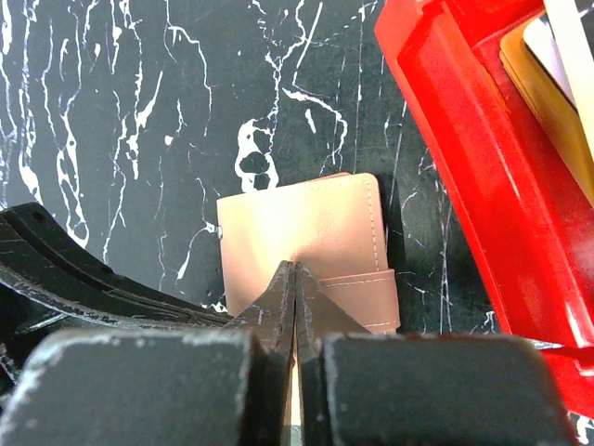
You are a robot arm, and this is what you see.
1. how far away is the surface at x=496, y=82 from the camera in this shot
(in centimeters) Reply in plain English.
The surface at x=496, y=82 is at a depth of 12.5 centimeters.
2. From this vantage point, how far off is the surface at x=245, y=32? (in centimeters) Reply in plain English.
The distance from the camera to the surface at x=245, y=32 is 17.7 centimeters.
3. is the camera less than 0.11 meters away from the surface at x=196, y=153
no
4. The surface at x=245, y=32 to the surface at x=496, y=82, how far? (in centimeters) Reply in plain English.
distance from the surface at x=245, y=32 to the surface at x=496, y=82 is roughly 11.7 centimeters
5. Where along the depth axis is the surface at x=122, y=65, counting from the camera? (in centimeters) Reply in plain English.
Relative to the camera, the surface at x=122, y=65 sits at a depth of 22.2 centimeters.
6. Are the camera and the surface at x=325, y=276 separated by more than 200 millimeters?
no
